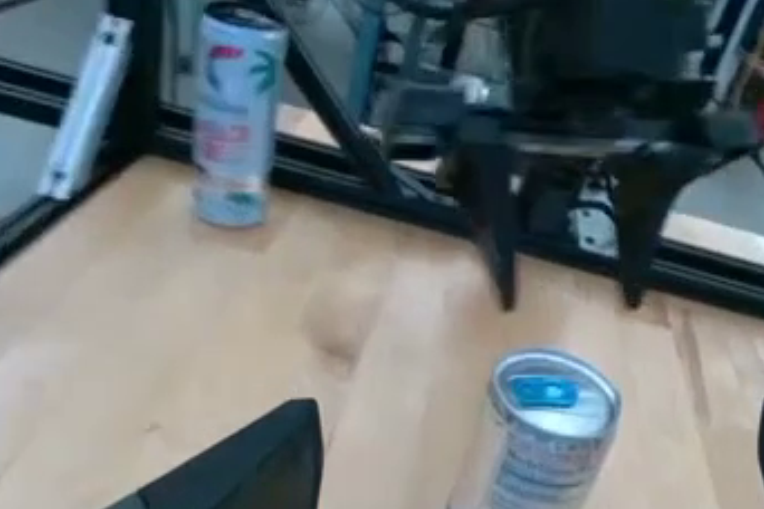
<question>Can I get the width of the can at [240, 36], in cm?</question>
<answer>5.6</answer>
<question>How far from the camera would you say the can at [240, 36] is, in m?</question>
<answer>0.473</answer>
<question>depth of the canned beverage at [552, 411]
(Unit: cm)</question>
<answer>26.1</answer>
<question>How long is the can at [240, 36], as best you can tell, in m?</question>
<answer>0.155</answer>
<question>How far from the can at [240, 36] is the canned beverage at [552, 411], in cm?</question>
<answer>35.1</answer>
